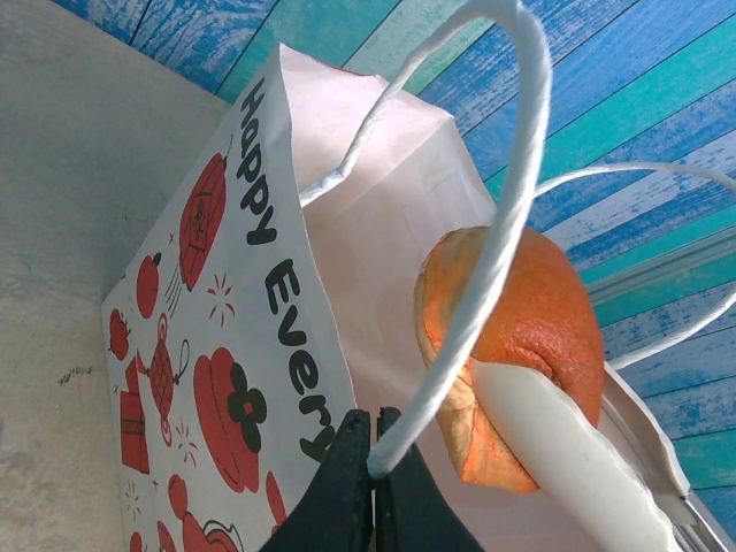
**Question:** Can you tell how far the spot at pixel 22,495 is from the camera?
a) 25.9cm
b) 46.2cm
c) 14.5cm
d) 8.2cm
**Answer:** a

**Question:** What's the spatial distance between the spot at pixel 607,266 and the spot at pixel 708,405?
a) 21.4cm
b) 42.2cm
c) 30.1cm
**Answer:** c

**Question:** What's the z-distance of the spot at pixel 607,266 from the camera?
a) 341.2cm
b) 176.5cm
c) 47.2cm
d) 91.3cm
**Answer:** d

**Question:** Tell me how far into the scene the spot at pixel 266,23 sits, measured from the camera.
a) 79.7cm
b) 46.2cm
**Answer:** b

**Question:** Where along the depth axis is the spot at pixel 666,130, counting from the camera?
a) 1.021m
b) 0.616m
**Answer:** b

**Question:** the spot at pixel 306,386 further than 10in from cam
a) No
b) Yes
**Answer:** a

